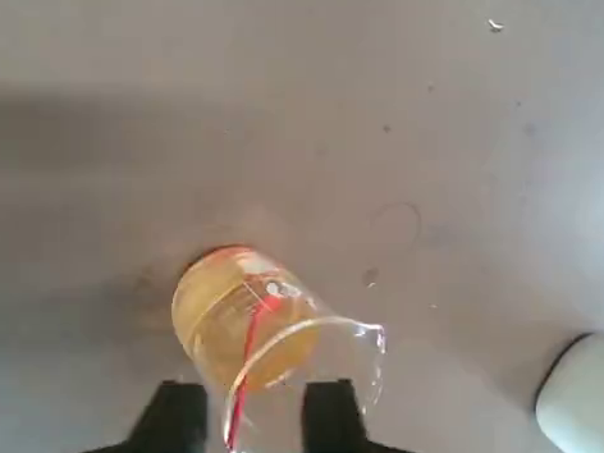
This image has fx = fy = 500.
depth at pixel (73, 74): 212 millimeters
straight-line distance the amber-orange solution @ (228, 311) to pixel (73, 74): 123 millimeters
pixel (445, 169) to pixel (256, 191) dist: 134 millimeters
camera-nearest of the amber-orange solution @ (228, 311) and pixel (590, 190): the amber-orange solution @ (228, 311)
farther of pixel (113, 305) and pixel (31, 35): pixel (113, 305)
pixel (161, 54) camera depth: 226 millimeters
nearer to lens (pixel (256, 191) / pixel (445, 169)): pixel (256, 191)
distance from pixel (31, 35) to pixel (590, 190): 410 millimeters
